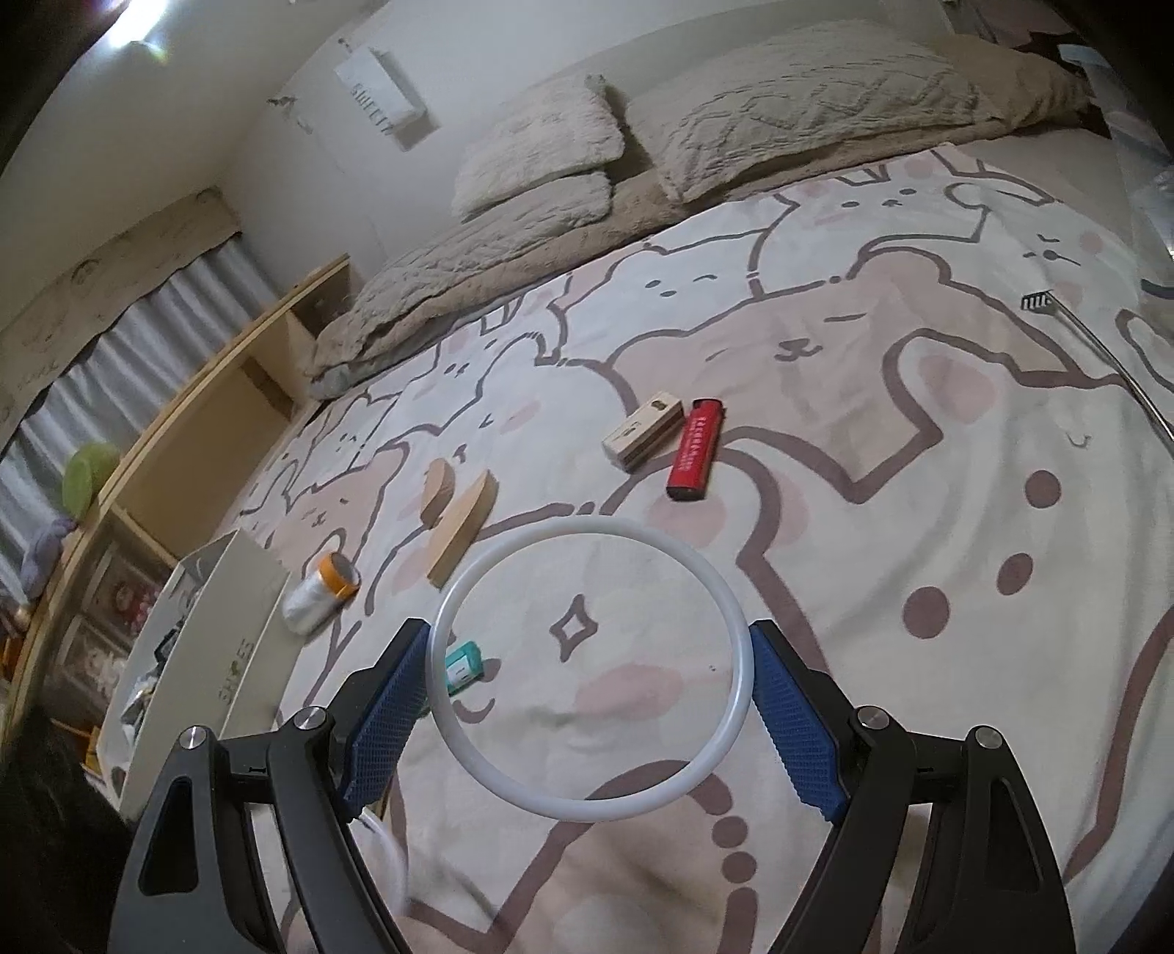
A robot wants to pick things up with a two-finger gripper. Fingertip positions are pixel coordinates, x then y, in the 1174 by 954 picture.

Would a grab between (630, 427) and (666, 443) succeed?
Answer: Yes

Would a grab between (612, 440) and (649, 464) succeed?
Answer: Yes

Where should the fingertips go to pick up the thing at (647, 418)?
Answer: [[605, 472], [688, 401]]

